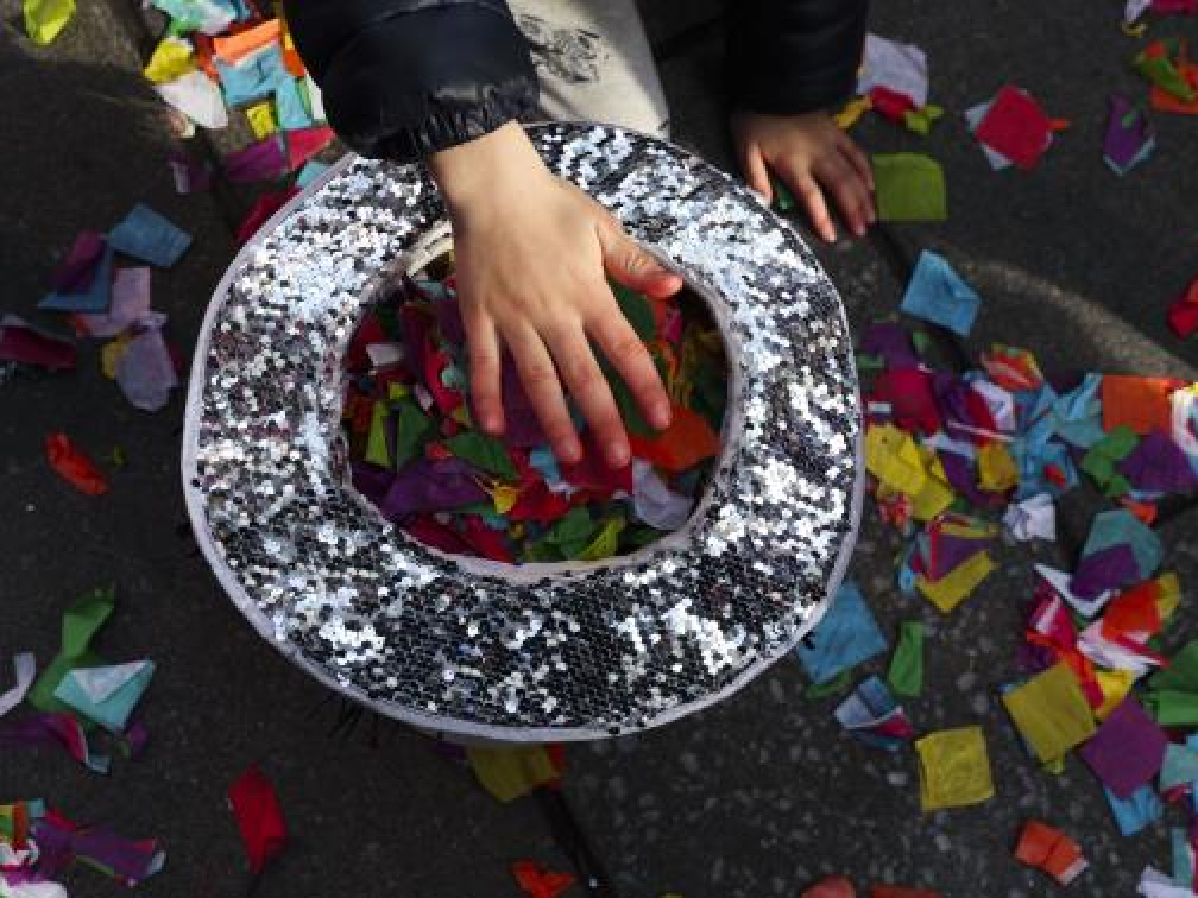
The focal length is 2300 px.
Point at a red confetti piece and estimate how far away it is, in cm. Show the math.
Location: (257, 818)
Edges: (248, 768), (262, 870)
Apparent size = √((262 - 248)² + (870 - 768)²) = 103 px
Actual size ≈ 5.1 cm
Depth = focal length × actual size / apparent size = 2300 × 5.1 / 103 = 113.9 cm
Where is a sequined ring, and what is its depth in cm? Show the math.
Location: (497, 609)
Edges: (184, 462), (859, 476)
Apparent size = √((859 - 184)² + (476 - 462)²) = 675 px
Actual size ≈ 29.5 cm
Depth = focal length × actual size / apparent size = 2300 × 29.5 / 675 = 100.5 cm
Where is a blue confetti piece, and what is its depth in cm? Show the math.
Location: (842, 637)
Edges: (811, 683), (866, 604)
Apparent size = √((866 - 811)² + (683 - 604)²) = 96 px
Actual size ≈ 4.9 cm
Depth = focal length × actual size / apparent size = 2300 × 4.9 / 96 = 117.4 cm
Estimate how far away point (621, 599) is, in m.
1.00
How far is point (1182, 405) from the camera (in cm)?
121.3
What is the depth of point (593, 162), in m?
1.04
